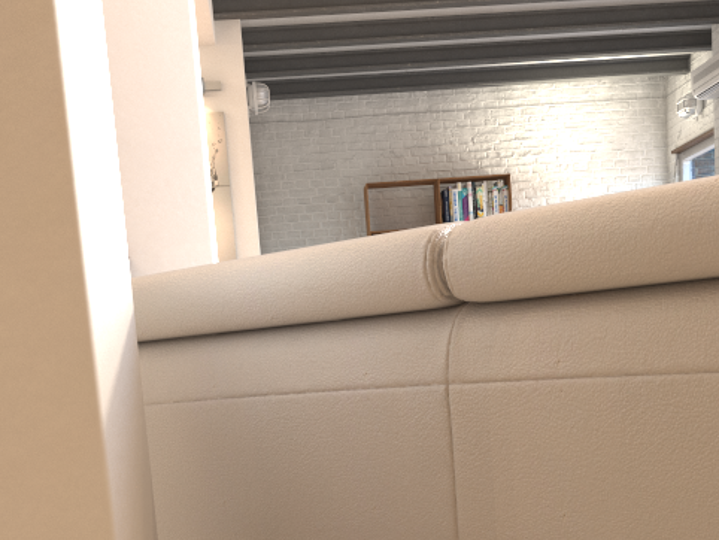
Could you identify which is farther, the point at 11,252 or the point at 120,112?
the point at 120,112

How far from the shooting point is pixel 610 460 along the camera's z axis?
134 centimetres

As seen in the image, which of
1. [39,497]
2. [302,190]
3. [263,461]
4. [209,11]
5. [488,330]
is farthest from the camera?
[302,190]

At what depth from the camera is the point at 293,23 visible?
10189 mm

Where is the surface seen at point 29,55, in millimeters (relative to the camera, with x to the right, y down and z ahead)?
(-321, -199, 1363)

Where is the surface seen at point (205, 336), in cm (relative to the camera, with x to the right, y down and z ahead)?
(-22, 9, 190)

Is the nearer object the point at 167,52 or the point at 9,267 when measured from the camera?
the point at 9,267

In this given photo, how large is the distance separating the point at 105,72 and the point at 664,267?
80 centimetres

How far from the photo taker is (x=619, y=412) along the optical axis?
1334mm

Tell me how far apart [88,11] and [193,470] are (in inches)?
24.2

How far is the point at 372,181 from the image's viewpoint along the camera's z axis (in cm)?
1275

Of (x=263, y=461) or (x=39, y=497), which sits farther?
(x=263, y=461)

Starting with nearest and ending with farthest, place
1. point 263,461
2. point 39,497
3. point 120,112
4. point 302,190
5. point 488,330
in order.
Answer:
1. point 39,497
2. point 488,330
3. point 263,461
4. point 120,112
5. point 302,190

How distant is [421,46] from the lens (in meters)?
11.2

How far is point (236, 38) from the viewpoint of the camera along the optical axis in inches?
370

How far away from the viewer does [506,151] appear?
12852 mm

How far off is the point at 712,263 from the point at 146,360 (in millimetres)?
955

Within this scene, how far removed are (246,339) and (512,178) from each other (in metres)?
11.2

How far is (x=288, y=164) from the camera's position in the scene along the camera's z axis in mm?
12707

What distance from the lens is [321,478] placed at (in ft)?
5.46

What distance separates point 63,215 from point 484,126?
38.2ft

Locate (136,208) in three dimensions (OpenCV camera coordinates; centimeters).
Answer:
(-83, -22, 508)

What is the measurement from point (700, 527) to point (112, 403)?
25.2 inches
